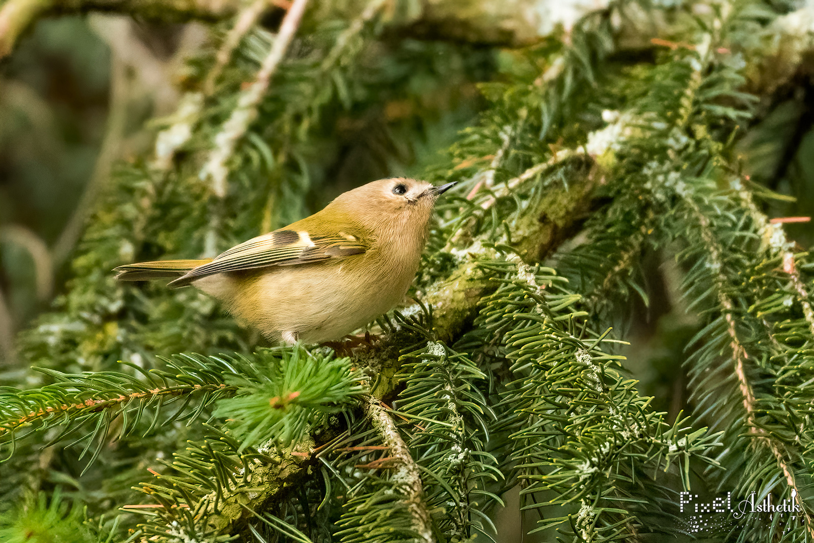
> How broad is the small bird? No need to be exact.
Maybe 31 mm.
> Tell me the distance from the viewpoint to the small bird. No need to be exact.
Around 179 mm.
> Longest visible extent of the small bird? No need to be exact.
I make the small bird about 86 mm.
